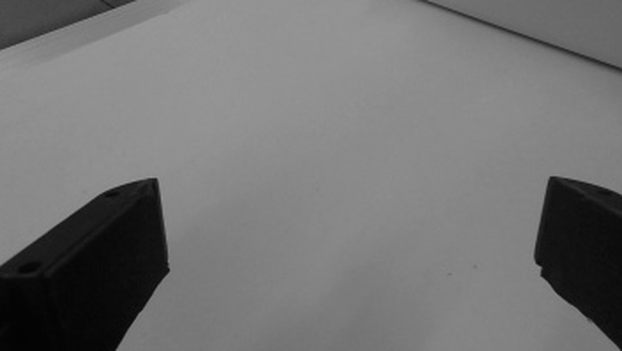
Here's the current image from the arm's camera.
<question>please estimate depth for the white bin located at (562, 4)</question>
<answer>The depth is 292mm.</answer>
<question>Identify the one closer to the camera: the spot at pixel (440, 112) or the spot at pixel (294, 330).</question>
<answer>Going with the spot at pixel (294, 330).</answer>
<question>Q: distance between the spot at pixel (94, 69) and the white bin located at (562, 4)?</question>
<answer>roughly 379mm</answer>
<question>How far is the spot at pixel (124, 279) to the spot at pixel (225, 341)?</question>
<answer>It's about 111mm.</answer>
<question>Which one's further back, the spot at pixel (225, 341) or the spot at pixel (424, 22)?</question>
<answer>The spot at pixel (424, 22) is further.</answer>
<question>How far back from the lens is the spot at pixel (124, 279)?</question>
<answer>About 73mm from the camera.</answer>
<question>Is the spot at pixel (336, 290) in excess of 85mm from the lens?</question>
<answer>yes</answer>
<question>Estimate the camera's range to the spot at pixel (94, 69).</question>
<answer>Its depth is about 312mm.</answer>
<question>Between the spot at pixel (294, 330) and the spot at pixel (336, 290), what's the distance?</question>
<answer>Close to 27mm.</answer>
